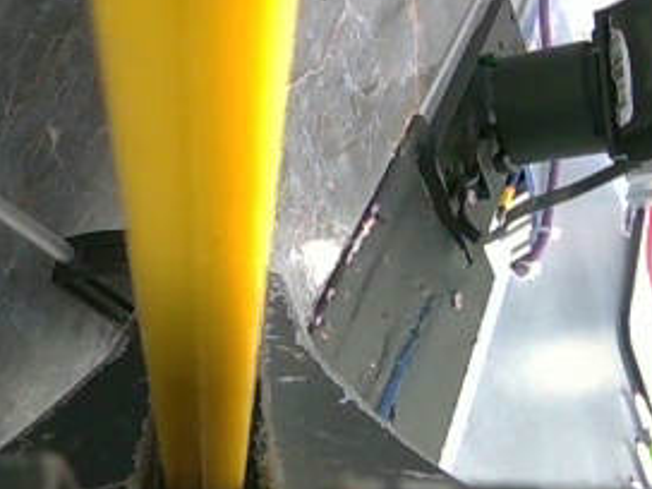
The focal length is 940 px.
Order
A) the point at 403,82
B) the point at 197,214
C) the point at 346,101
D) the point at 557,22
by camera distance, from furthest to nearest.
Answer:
the point at 557,22 → the point at 403,82 → the point at 346,101 → the point at 197,214

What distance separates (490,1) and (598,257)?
259 mm

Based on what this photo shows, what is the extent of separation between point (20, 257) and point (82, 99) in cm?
5.3

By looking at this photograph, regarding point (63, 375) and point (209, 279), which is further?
point (63, 375)

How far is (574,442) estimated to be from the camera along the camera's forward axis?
2.121ft

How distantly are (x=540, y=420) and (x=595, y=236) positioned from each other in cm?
23.2

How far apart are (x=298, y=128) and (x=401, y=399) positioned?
13.1 cm

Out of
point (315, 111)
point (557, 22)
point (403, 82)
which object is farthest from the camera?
point (557, 22)

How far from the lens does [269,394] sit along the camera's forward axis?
3.76 inches

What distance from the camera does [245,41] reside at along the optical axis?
49 mm

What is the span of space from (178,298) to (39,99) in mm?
197

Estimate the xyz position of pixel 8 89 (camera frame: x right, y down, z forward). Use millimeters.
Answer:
(-82, -40, 234)

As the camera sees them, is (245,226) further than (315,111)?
No

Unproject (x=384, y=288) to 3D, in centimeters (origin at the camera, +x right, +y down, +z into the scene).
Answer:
(2.5, 1.9, 42.0)

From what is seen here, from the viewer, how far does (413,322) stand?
44.0cm

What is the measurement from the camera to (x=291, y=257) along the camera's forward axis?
0.353 metres

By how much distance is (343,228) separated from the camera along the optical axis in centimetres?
39.4

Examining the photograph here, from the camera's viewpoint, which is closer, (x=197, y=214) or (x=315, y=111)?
(x=197, y=214)

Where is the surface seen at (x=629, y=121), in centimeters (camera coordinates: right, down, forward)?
(14.9, -6.2, 48.1)

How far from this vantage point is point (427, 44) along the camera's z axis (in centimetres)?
50.5

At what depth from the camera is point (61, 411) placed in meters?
0.091

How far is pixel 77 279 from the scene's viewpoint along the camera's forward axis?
0.806ft

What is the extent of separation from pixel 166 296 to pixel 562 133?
472 mm
